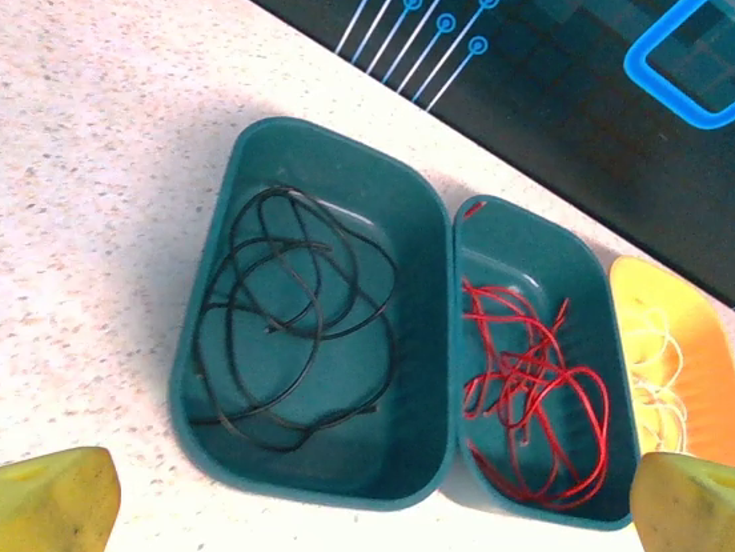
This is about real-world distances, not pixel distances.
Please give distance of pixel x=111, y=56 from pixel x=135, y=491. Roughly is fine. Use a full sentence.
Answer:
The vector from pixel x=111, y=56 to pixel x=135, y=491 has a length of 312 mm.
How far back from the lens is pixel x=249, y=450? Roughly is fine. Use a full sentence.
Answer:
Relative to the camera, pixel x=249, y=450 sits at a depth of 304 mm.
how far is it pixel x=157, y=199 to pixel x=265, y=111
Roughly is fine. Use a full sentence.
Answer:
From pixel x=157, y=199 to pixel x=265, y=111 it is 135 mm.
